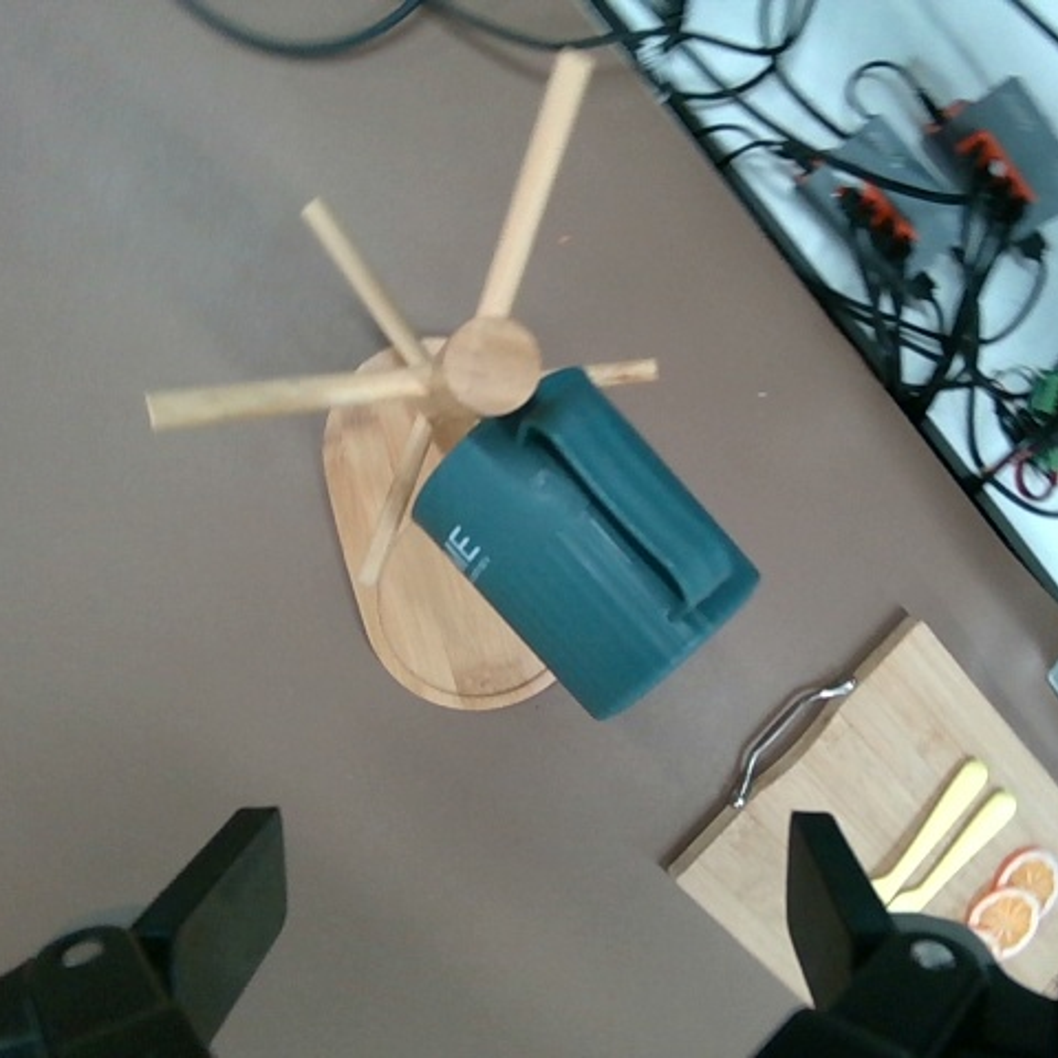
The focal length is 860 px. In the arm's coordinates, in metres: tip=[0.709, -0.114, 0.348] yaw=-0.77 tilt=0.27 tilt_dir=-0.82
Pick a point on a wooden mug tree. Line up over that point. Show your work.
Wooden mug tree: at (428, 644)
Spot straight below the gripper: (415, 592)
Gap right in the picture ≈ 0.006 m
Gap up in the picture ≈ -0.030 m
Picture right, in the arm's axes = (cos(yaw), sin(yaw)) = (cos(-0.77), sin(-0.77)) = (0.718, -0.696)
Picture up, in the arm's axes = (-sin(yaw), cos(yaw)) = (0.696, 0.718)
Move = gap right × picture right + gap up × picture up = 0.006 × (0.718, -0.696) + (-0.030) × (0.696, 0.718) = (-0.017, -0.026) m
New position = tip + move = (0.709, -0.114) + (-0.017, -0.026) = (0.692, -0.140) m
Length of the move = √((-0.017)² + (-0.026)²) = 0.031 m
Lined up already (within 0.02 m)? 0.031 ≥ 0.02, so no
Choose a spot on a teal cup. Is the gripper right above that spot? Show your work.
Teal cup: at (554, 508)
Spot straight below the gripper: (415, 592)
Gap right in the picture ≈ 0.028 m
Gap up in the picture ≈ 0.062 m
Picture right, in the arm's axes = (cos(yaw), sin(yaw)) = (cos(-0.77), sin(-0.77)) = (0.718, -0.696)
Picture up, in the arm's axes = (-sin(yaw), cos(yaw)) = (0.696, 0.718)
Move = gap right × picture right + gap up × picture up = 0.028 × (0.718, -0.696) + 0.062 × (0.696, 0.718) = (0.063, 0.025) m
New position = tip + move = (0.709, -0.114) + (0.063, 0.025) = (0.772, -0.089) m
Length of the move = √(0.063² + 0.025²) = 0.068 m
Lined up (within 0.02 m)? 0.068 ≥ 0.02, so no
